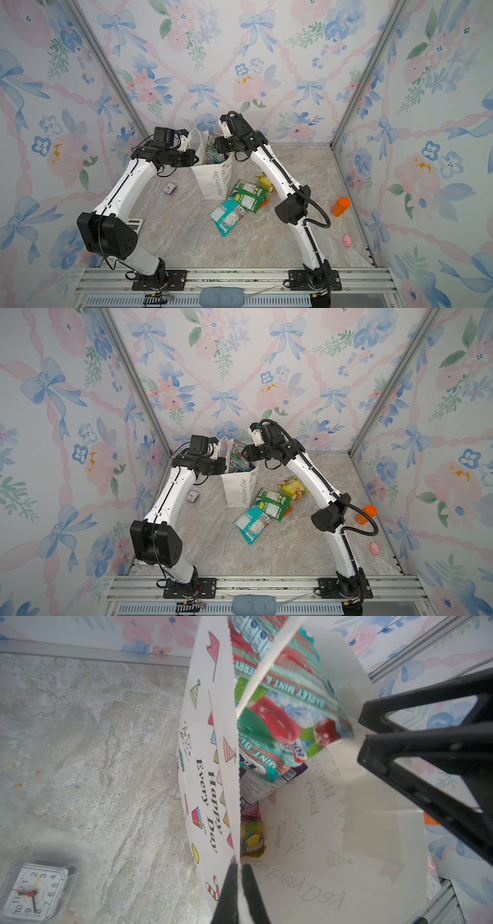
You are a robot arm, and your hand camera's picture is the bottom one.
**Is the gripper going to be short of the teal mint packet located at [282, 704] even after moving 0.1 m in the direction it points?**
nope

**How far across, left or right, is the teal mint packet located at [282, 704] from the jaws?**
right: 0.028 m

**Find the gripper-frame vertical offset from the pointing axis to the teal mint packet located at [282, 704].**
up: 0.074 m

